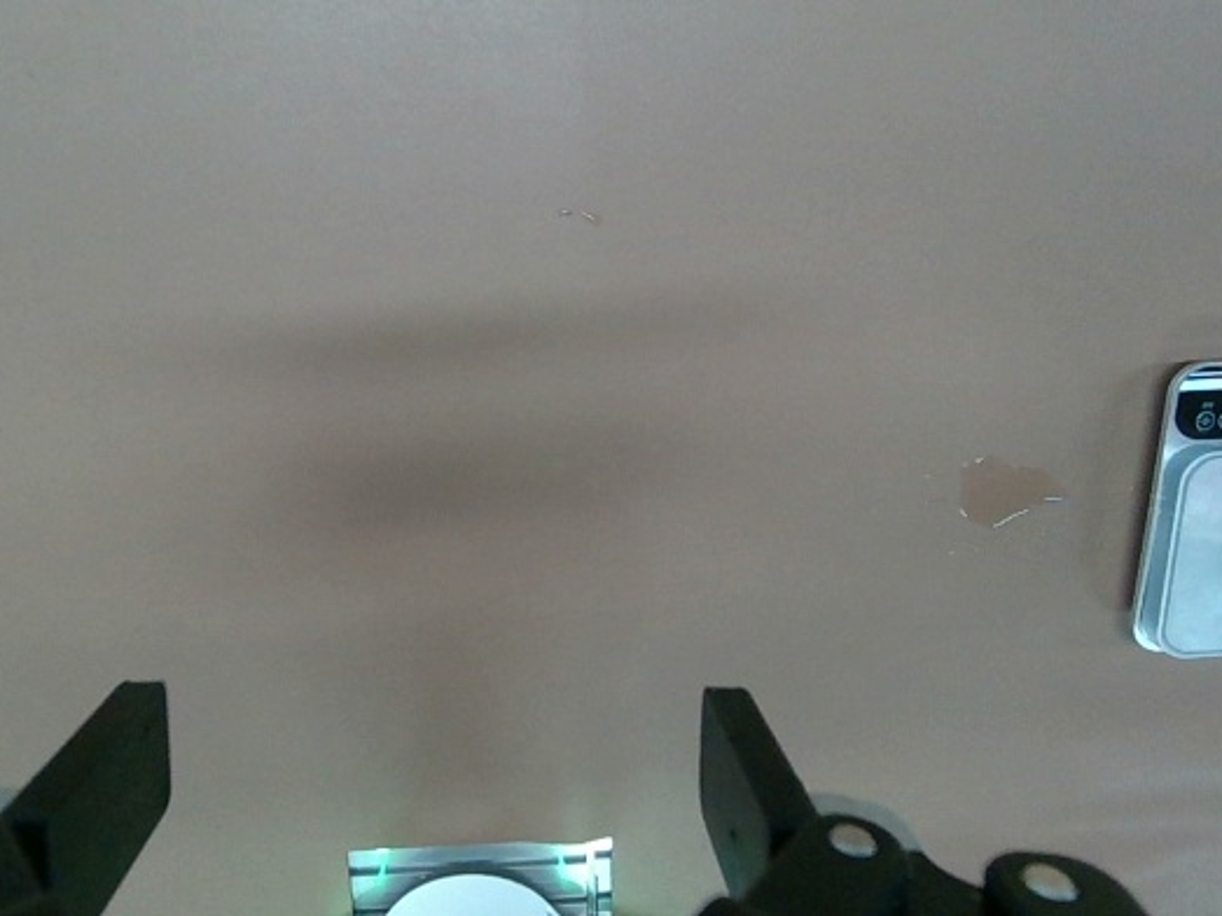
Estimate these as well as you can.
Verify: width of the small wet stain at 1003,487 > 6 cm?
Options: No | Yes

No

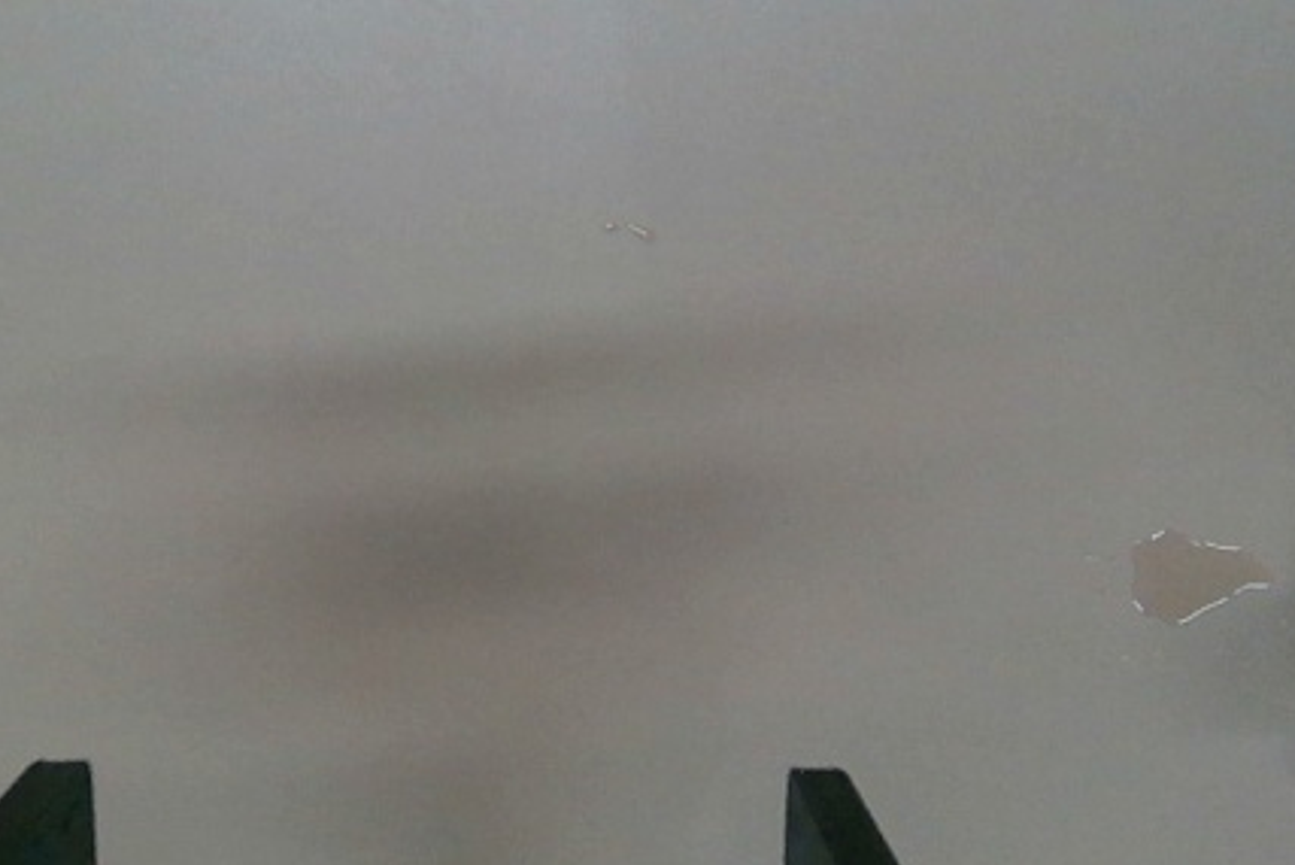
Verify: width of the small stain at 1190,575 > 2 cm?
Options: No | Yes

Yes

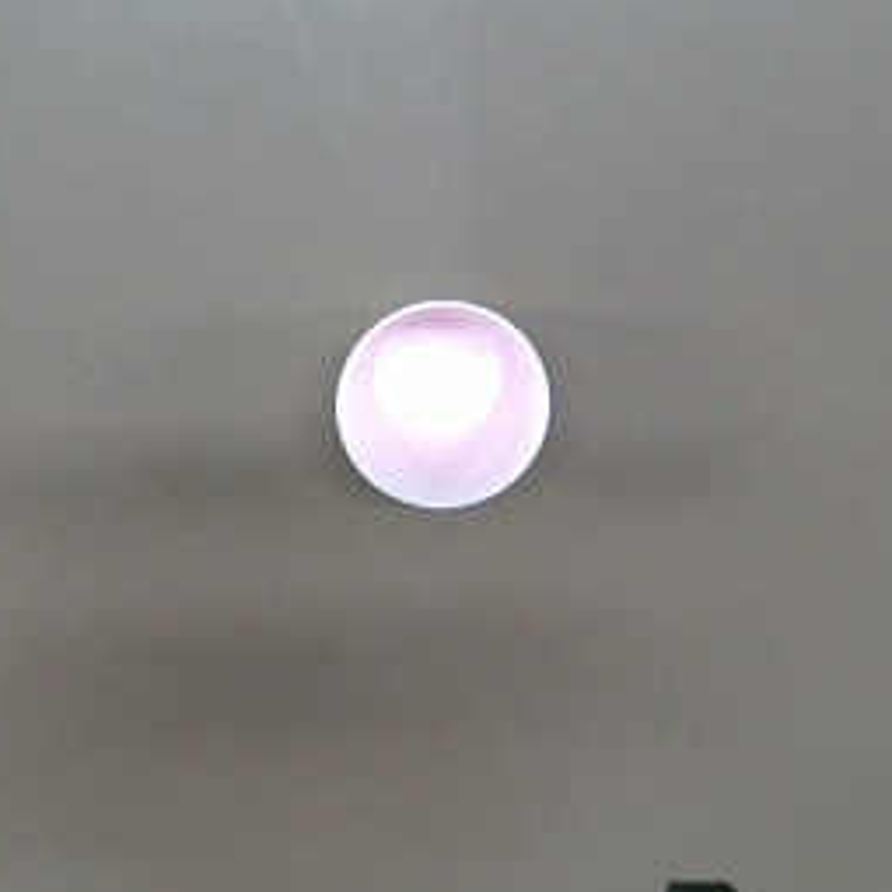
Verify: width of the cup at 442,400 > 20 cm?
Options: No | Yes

No

